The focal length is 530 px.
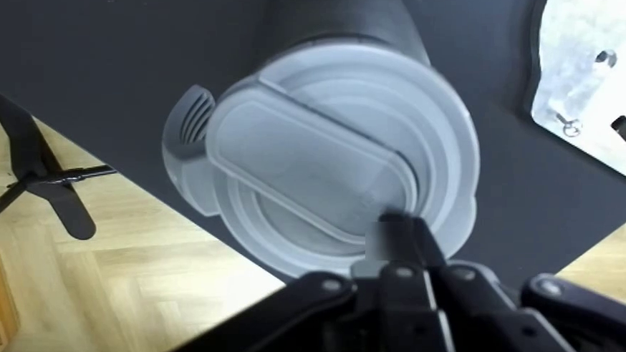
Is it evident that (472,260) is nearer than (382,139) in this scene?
No

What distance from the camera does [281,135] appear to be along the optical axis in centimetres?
16.4

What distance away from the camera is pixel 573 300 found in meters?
0.116

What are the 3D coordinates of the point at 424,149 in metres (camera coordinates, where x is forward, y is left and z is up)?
(0.166, -0.035, 0.008)

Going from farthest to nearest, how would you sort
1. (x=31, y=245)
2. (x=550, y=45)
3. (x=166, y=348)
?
(x=166, y=348), (x=31, y=245), (x=550, y=45)

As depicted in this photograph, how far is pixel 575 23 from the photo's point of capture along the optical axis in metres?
0.359

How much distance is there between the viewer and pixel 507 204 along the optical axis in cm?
44.4

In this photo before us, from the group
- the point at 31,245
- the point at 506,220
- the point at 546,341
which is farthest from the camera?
the point at 31,245

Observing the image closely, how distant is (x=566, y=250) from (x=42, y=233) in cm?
130.5

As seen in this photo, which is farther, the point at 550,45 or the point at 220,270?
the point at 220,270

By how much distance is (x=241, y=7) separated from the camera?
1.234 ft

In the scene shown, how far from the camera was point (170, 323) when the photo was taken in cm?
151.0

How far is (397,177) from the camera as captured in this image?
16.8 centimetres

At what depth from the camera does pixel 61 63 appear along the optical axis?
396mm

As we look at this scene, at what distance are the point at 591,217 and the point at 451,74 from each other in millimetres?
181

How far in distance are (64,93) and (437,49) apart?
0.934 ft

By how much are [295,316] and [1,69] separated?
1.279 feet

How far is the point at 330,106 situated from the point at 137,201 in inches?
49.04

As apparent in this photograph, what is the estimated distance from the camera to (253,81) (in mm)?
160

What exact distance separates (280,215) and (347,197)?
25 millimetres

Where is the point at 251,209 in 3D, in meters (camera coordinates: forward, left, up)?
(0.178, 0.021, -0.012)

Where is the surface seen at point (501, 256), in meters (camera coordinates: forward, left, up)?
(0.468, -0.168, -0.072)

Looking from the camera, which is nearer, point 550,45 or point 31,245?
point 550,45
